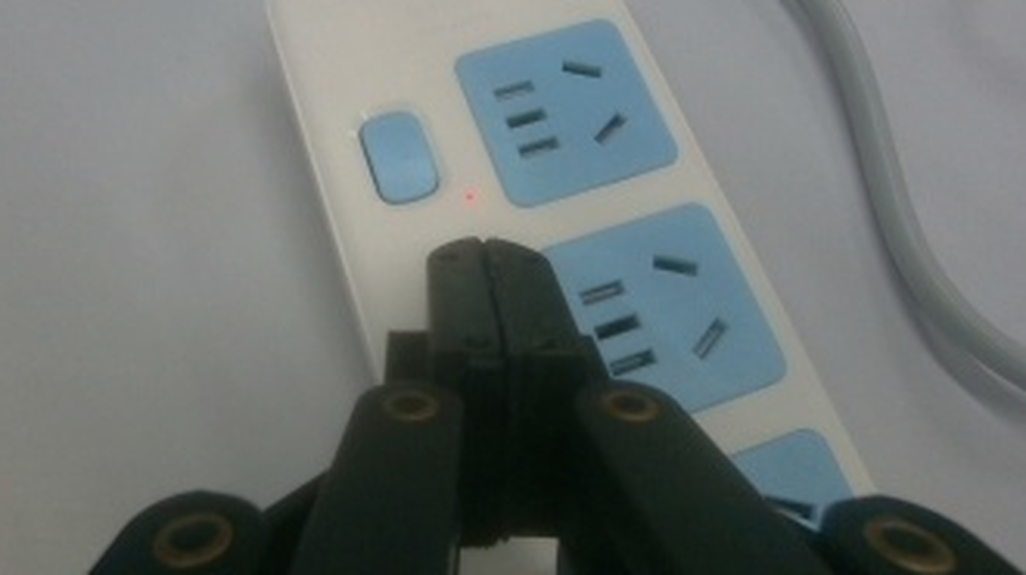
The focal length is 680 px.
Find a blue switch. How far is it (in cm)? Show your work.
Position in the image: (402, 156)
Opposite edges: (368, 167), (427, 147)
Size in pixels = √((427 − 368)² + (167 − 147)²) = 62 px
True size ≈ 1.1 cm
Depth = focal length × true size / size in pixels = 680 × 1.1 / 62 = 12.1 cm
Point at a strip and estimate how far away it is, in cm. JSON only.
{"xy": [418, 20], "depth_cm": 13.4}
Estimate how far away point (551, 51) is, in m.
0.132
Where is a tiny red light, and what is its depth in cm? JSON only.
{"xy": [471, 194], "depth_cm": 12.2}
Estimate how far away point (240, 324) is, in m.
0.142
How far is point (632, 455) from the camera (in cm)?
6.3
